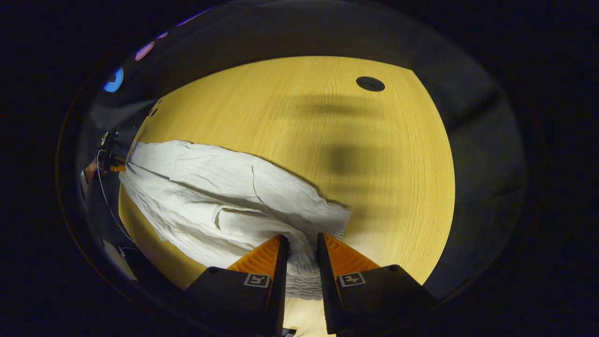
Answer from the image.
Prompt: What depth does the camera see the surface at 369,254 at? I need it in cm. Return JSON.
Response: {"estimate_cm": 14.0}

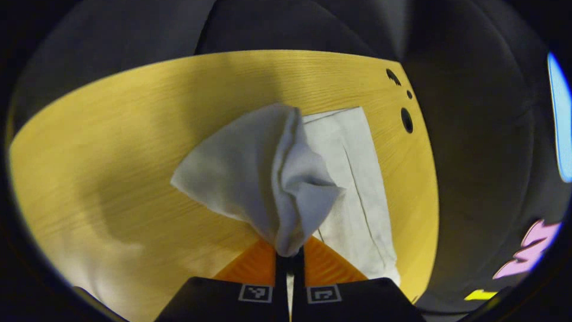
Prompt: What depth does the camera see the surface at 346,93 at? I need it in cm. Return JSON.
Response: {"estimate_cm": 20.4}

